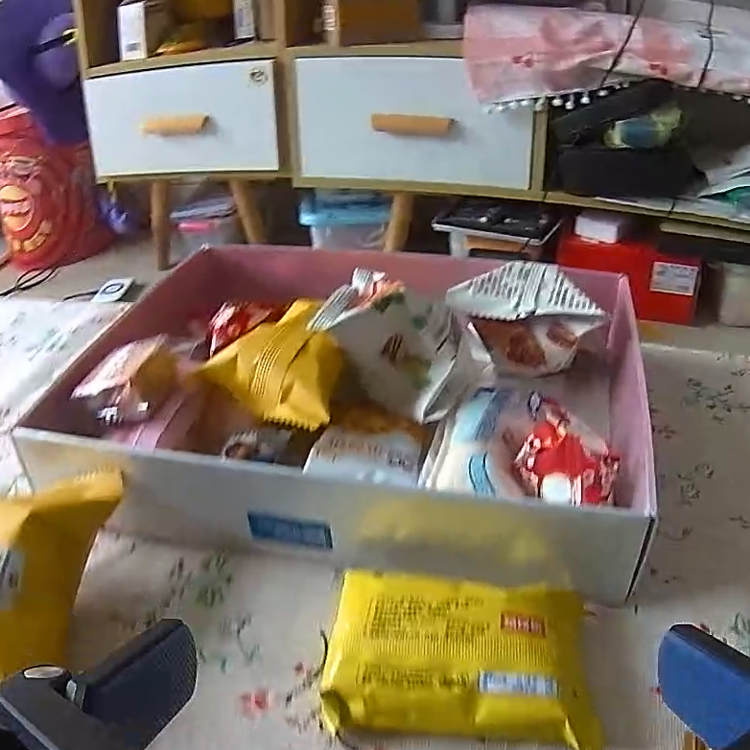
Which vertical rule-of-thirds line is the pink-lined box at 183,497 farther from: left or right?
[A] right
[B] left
A
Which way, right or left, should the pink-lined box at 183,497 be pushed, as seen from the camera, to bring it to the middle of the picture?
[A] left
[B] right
B
